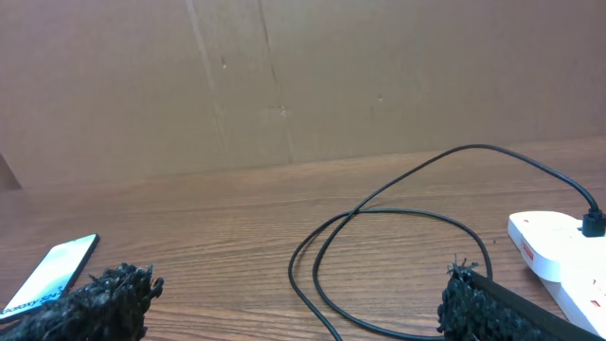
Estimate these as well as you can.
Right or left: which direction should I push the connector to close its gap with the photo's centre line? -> left
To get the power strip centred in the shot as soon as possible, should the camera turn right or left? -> right
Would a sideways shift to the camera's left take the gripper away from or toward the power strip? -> away from
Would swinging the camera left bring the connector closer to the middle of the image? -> no
